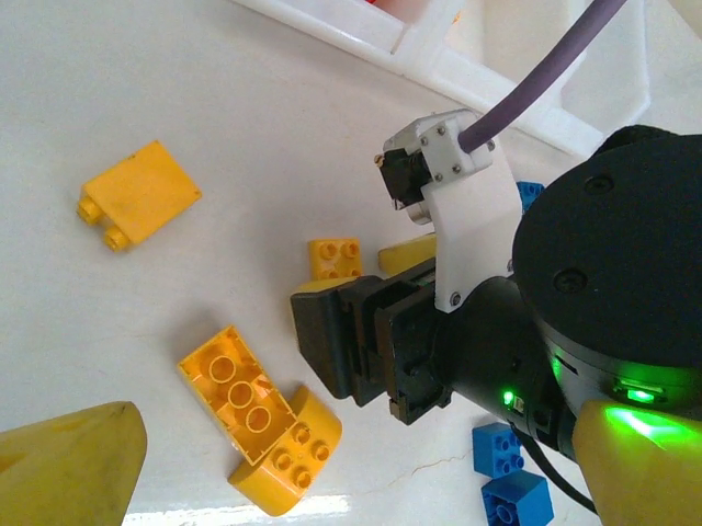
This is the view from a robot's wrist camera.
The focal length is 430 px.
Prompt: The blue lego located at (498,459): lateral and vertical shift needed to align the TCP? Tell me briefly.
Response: 10.5 centimeters right and 19.4 centimeters down.

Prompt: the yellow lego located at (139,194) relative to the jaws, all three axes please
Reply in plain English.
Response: 9.4 centimeters left, 1.8 centimeters up and 11.0 centimeters forward in the hand's frame.

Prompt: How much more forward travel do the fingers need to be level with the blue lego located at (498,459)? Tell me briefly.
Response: 15.1 centimeters in the pointing direction.

